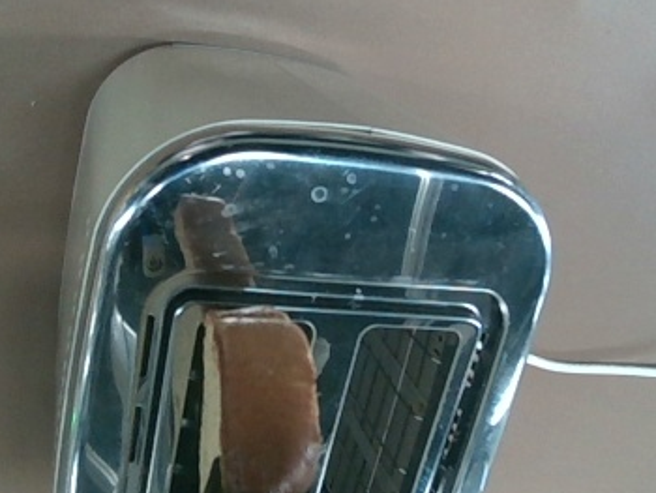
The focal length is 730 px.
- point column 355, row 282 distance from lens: 22 cm.
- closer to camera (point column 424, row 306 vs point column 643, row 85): Point column 424, row 306.
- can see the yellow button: No.
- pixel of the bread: column 261, row 405
